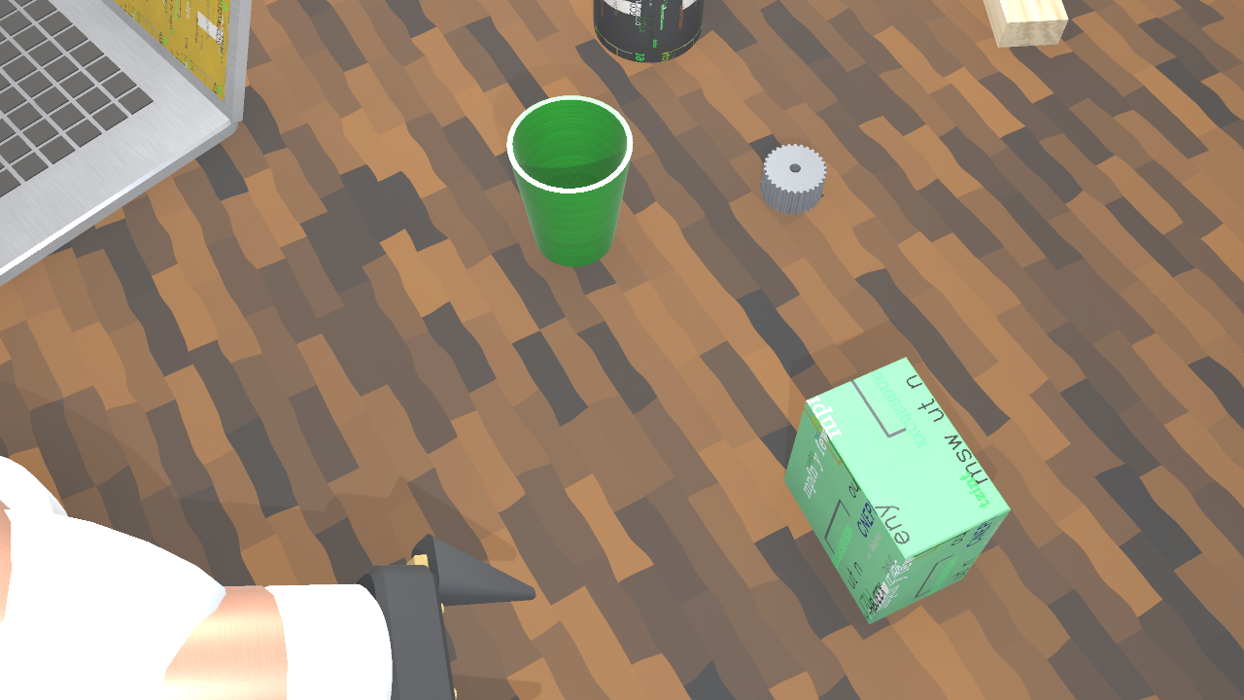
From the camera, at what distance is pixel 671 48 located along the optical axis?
2.616 feet

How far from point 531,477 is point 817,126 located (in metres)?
0.30

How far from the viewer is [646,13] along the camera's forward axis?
2.517ft

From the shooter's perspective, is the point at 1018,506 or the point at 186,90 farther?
the point at 186,90

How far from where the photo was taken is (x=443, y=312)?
0.71 meters

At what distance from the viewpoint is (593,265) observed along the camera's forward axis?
73.0 centimetres

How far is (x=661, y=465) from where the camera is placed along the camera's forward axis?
0.66 metres

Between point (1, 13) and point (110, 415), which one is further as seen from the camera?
point (1, 13)

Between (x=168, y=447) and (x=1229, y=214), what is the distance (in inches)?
25.23

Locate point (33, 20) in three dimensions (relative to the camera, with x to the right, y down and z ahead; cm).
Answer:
(-39.1, -21.9, 81.4)

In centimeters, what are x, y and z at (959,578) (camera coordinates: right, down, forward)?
(17.3, 11.7, 62.7)

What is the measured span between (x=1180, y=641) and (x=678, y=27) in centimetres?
46.2

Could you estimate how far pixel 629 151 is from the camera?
666mm

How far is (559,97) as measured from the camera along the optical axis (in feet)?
2.25

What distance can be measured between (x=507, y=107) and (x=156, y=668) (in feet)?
1.57

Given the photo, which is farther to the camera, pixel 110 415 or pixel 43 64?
pixel 43 64

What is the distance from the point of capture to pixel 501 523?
646 mm
